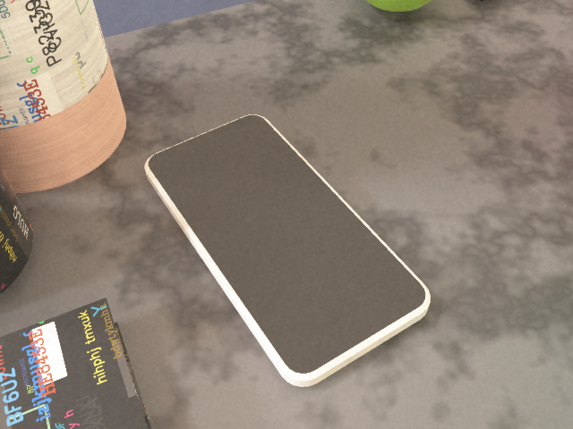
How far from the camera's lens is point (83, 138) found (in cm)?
28.6

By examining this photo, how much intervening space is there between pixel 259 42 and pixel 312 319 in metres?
0.203

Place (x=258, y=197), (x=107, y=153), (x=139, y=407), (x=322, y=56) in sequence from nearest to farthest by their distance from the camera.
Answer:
(x=139, y=407) < (x=258, y=197) < (x=107, y=153) < (x=322, y=56)

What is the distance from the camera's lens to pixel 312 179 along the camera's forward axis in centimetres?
28.2

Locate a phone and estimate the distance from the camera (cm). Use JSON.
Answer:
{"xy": [286, 248], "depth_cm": 25.5}

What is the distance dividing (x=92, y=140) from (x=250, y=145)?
0.249ft

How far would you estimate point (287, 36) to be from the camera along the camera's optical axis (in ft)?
1.227

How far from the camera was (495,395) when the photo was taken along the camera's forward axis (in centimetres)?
22.0

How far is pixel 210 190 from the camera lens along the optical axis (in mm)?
278

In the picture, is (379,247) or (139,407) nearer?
(139,407)

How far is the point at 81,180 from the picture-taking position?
0.972ft

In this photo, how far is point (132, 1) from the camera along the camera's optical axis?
66.6cm

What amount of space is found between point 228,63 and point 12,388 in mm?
220

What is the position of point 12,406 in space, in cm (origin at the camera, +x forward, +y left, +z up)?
(20.2, 9.2, -6.4)

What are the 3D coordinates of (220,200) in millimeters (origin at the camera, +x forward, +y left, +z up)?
(274, 30, 6)

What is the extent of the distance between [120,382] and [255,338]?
55mm

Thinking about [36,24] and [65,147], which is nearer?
[36,24]

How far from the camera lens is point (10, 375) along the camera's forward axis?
209mm
